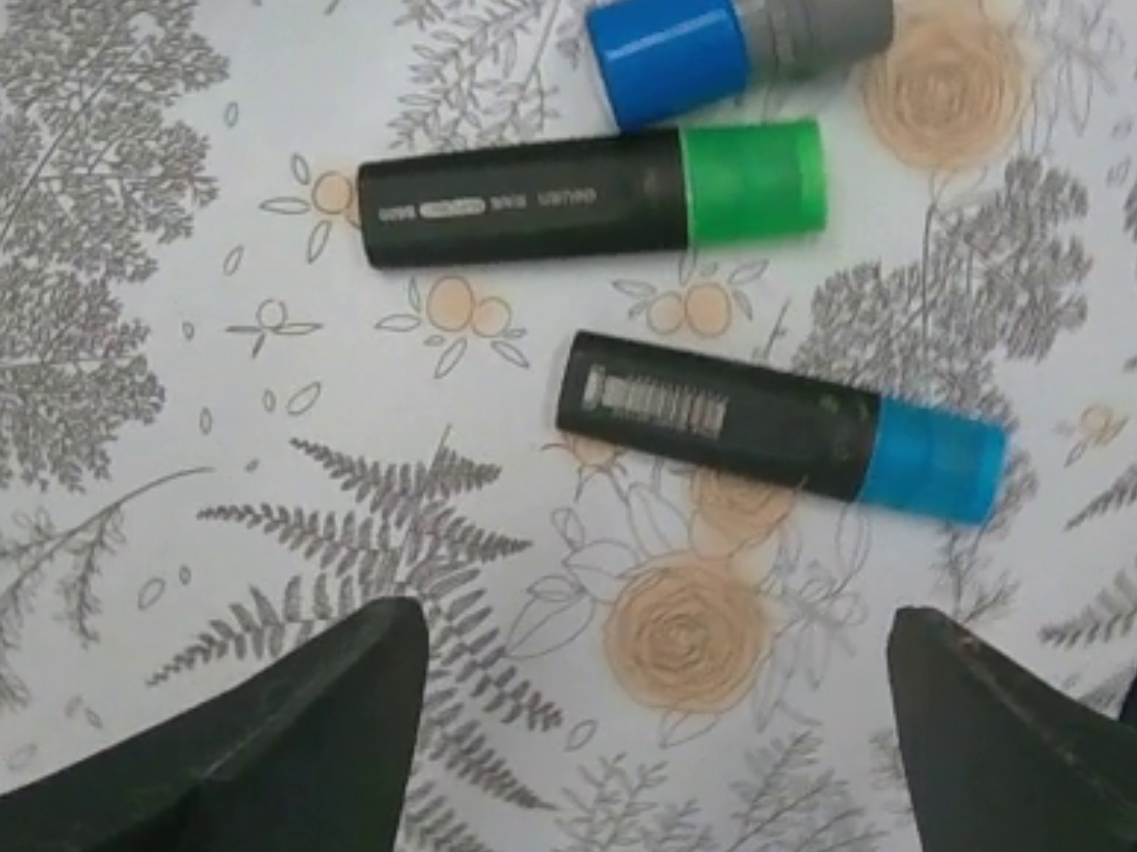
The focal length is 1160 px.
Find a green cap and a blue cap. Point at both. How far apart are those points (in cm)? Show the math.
Green cap: at (756, 177), depth ≈ 25.8 cm
Blue cap: at (671, 45), depth ≈ 24.4 cm
Difference in the image plane ≈ 3.1 cm
Depth difference = 25.8 - 24.4 = 1.4 cm
Distance = sqrt(difference in the image plane^2 + depth difference^2) = sqrt(3.1^2 + 1.4^2) = 3.4 cm
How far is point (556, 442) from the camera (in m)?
0.278
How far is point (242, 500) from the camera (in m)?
0.273
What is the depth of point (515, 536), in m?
0.279
